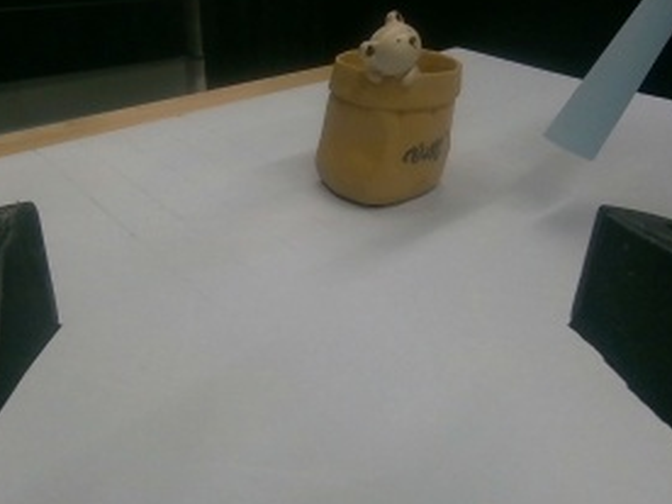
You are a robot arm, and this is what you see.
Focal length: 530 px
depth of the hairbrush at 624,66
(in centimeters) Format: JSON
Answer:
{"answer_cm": 29.9}
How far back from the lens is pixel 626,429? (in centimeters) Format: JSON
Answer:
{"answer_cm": 19.8}
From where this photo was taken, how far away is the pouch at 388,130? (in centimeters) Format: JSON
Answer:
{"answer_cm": 29.7}
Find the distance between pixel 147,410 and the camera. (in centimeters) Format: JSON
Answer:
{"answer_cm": 18.4}
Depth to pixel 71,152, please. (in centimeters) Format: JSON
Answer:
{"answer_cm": 36.6}
